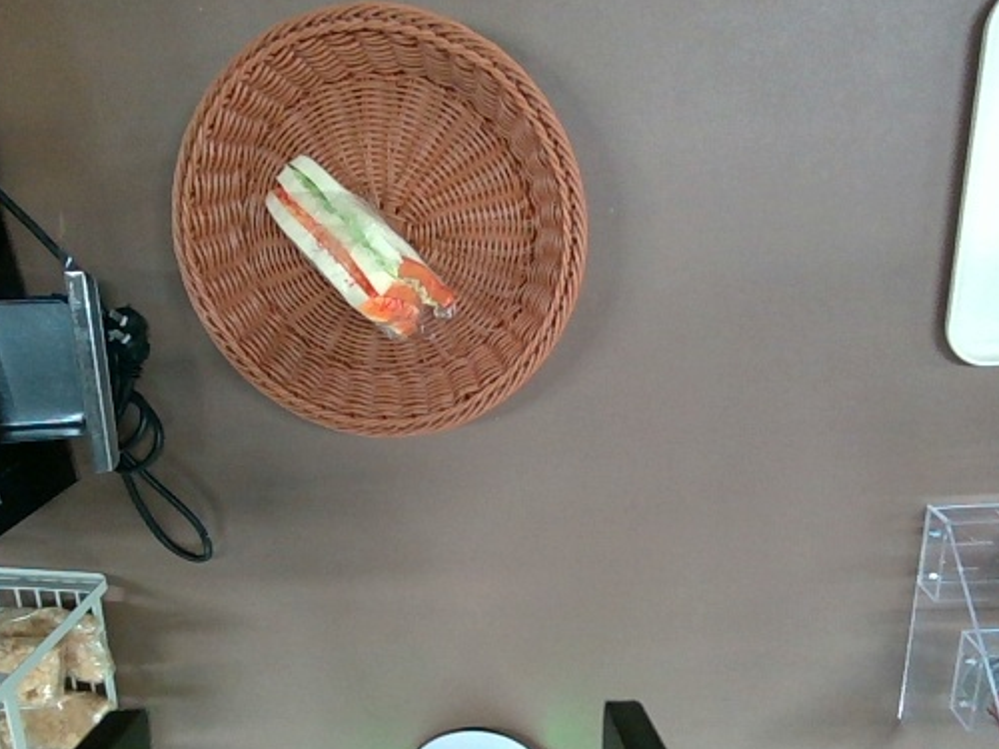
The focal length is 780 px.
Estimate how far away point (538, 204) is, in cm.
56.0
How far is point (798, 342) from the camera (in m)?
0.604
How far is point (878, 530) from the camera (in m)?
0.656
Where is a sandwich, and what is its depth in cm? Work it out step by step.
Location: (360, 250)
Endpoints: (328, 281), (384, 224)
Apparent span = √((384 - 328)² + (281 - 224)²) = 80 px
Actual span ≈ 5.2 cm
Distance = focal length × actual span / apparent span = 780 × 5.2 / 80 = 50.7 cm
